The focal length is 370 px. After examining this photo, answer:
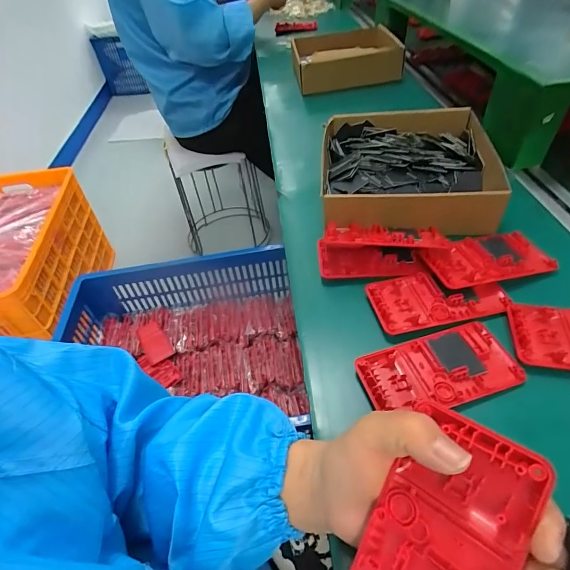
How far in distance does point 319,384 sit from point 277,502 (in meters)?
0.214

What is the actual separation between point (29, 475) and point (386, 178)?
43.7 cm

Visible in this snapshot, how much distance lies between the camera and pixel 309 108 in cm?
74.2

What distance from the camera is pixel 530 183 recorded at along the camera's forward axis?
0.454m

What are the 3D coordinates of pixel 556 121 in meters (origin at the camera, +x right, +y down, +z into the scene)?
(0.316, -0.190, 0.430)

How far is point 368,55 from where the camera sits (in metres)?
0.721

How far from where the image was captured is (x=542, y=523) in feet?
0.478

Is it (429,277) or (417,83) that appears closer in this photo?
(429,277)

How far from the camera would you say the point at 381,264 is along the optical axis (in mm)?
377

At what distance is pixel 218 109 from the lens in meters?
1.063

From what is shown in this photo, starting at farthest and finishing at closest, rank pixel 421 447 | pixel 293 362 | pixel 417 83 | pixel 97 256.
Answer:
pixel 97 256 > pixel 293 362 > pixel 417 83 > pixel 421 447

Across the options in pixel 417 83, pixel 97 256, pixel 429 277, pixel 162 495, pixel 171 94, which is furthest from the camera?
pixel 97 256

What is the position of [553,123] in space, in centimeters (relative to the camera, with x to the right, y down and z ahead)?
(31.6, -19.0, 43.3)

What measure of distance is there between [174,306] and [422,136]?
0.795 meters

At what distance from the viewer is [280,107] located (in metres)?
0.677

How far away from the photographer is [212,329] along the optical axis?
99.3 cm

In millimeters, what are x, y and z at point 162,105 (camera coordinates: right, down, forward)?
(-355, -521, 1068)

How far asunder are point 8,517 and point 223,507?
109mm

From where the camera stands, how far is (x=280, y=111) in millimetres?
675

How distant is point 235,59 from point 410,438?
1.033m

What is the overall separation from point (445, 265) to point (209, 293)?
792 millimetres

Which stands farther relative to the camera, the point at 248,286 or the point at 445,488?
the point at 248,286

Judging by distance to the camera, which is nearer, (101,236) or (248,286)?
(248,286)
